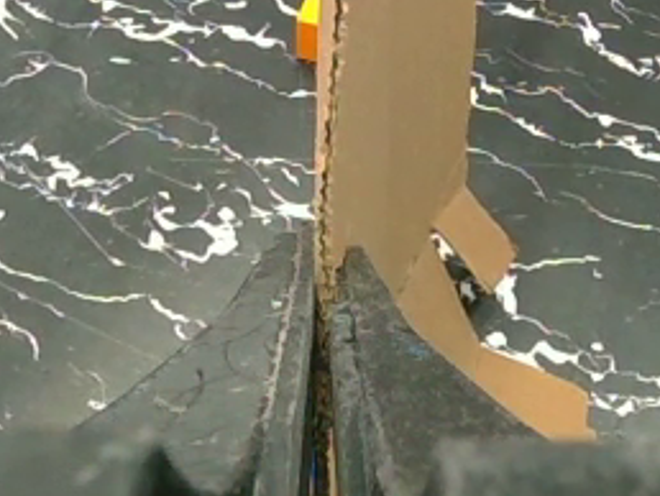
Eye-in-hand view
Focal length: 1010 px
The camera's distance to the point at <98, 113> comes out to 48.9 cm.
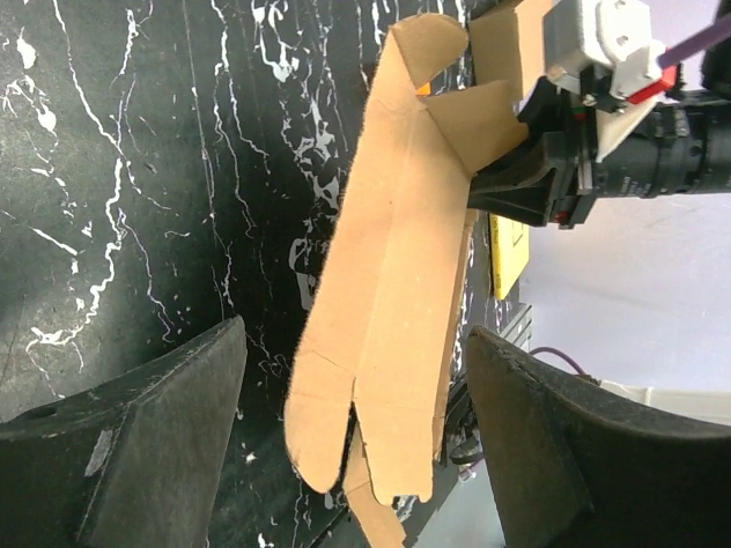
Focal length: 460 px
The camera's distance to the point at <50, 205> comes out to 16.5 cm.
